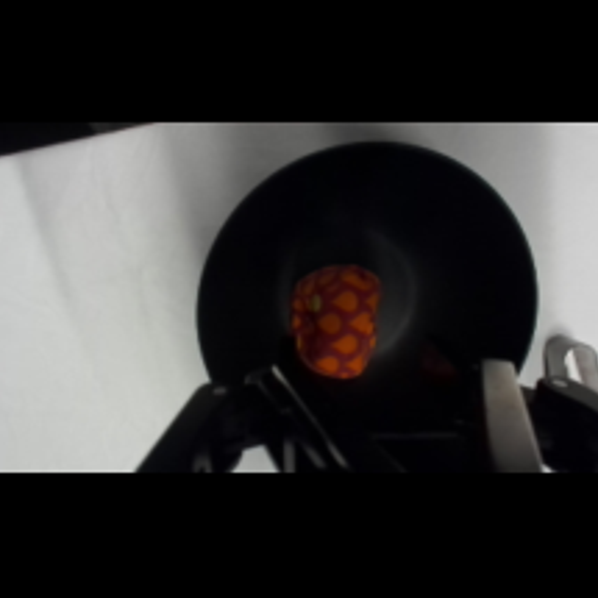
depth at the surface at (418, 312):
22.9 cm
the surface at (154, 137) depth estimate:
20.8 cm
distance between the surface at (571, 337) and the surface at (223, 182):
26.9 cm
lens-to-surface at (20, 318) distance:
22.3 cm
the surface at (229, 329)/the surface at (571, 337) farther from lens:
The surface at (571, 337)
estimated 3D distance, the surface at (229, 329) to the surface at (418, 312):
12.7 cm
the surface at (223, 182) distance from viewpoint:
21.5 cm
